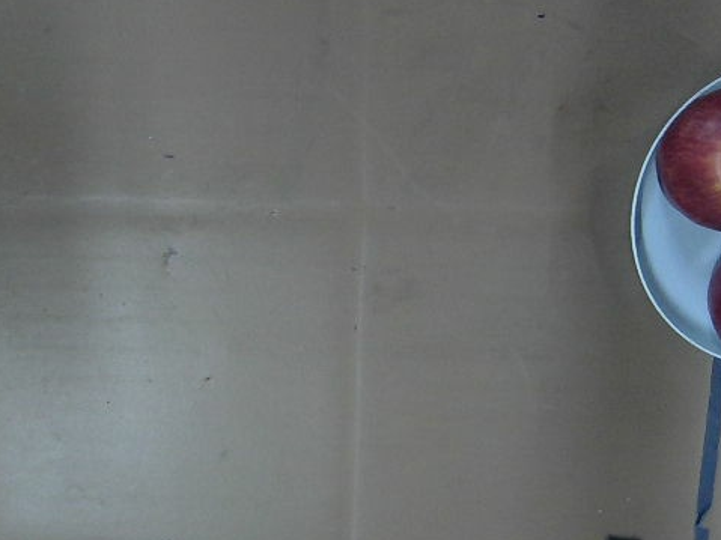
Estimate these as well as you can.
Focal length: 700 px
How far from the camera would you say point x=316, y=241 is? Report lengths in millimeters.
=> 436 millimeters
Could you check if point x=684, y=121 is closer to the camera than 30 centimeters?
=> no
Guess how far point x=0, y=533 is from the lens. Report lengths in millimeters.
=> 445 millimeters
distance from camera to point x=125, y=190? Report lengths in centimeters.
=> 42.9 centimeters
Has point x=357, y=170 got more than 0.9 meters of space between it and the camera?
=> no
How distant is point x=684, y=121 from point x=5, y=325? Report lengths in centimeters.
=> 41.8 centimeters
